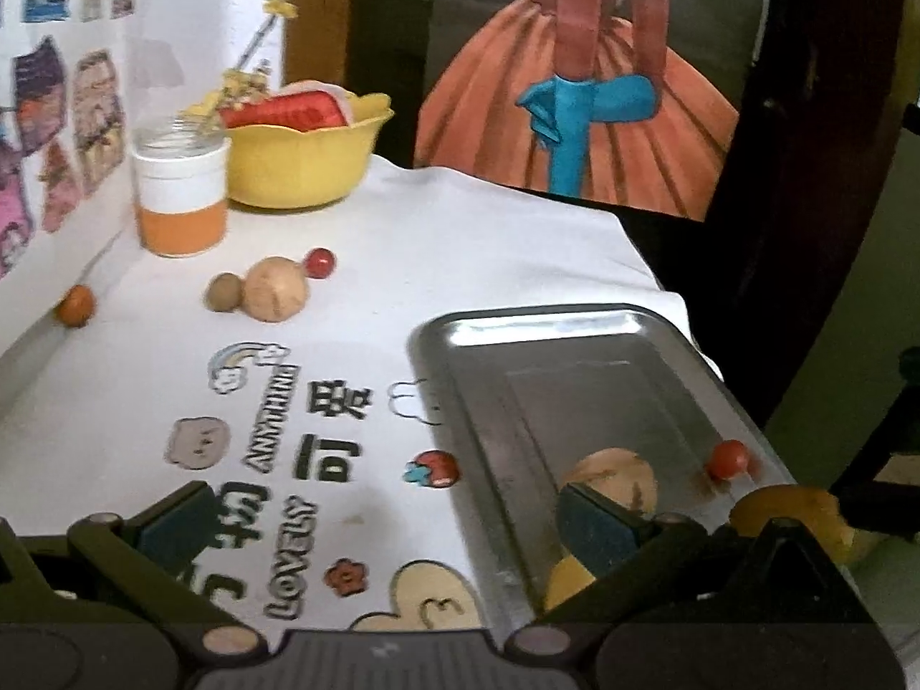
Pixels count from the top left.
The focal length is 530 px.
Would the centre of the photo get closer to the smaller brown fruit at x=223, y=296 if the smaller brown fruit at x=223, y=296 were nudged slightly leftward?
no
To protect a centred gripper from the smaller brown fruit at x=223, y=296, on which side should a bumper pad go, right or left?
left
